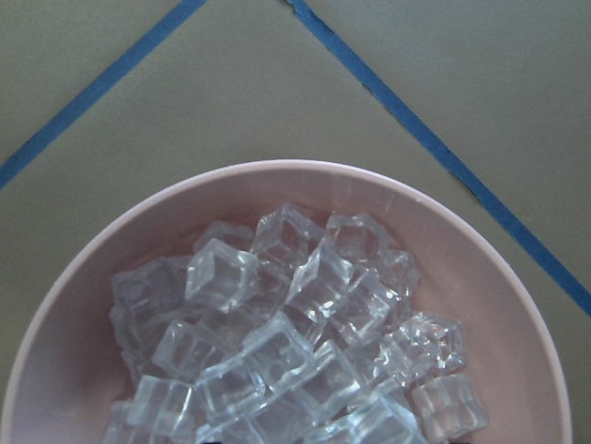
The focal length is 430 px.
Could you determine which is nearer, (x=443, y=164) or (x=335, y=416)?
(x=335, y=416)

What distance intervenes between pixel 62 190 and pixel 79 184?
0.010 m

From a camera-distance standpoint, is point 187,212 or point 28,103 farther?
point 28,103

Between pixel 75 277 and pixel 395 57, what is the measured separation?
8.28 inches

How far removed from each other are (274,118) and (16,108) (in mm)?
152

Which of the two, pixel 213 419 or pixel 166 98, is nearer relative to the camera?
pixel 213 419

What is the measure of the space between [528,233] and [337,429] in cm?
16.2

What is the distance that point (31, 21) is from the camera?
25.7 centimetres

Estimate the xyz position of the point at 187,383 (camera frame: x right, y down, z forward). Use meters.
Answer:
(-0.048, 0.072, 0.194)

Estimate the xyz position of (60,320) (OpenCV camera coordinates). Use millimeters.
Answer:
(-87, 37, 161)

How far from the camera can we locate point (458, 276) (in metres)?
0.187

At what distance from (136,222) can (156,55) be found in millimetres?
142

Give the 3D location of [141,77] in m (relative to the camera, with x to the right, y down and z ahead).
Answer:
(-0.091, -0.086, 0.256)

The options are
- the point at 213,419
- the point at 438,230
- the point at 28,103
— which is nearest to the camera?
the point at 438,230

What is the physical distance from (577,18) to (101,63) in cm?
28.9

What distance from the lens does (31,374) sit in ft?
0.512

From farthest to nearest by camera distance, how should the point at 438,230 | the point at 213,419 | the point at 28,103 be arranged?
1. the point at 28,103
2. the point at 213,419
3. the point at 438,230

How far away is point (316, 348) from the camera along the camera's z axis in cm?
19.4

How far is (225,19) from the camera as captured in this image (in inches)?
10.18

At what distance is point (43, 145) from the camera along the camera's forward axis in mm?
253

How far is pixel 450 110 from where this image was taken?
258 mm

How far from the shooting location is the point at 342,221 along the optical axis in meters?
0.201

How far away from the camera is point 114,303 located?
0.190m
